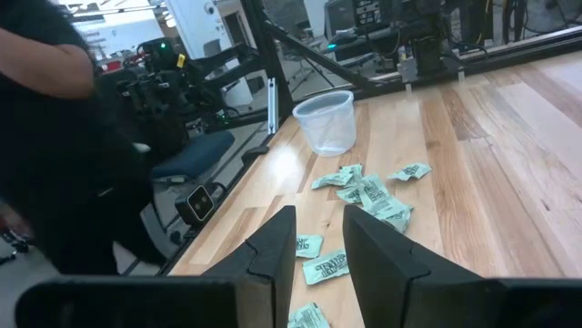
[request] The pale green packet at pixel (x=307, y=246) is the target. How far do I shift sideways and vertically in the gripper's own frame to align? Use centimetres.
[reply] right 0.6 and down 14.2
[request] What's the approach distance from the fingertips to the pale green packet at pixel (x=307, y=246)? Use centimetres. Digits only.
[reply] 17.9
